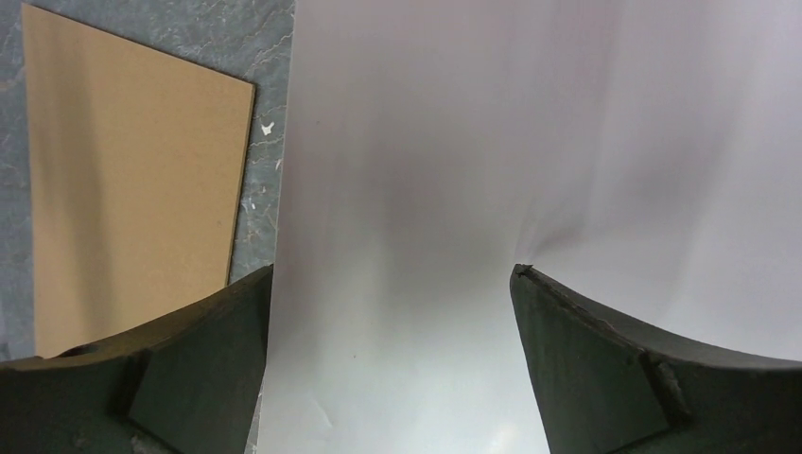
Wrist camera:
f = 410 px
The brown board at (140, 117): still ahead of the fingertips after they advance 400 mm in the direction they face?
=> nope
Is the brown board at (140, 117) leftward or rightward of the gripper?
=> It's left for the brown board at (140, 117).
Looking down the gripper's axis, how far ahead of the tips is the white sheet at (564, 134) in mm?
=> It's 53 mm.
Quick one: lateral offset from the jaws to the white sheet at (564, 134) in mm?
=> Should be 69 mm to the right.
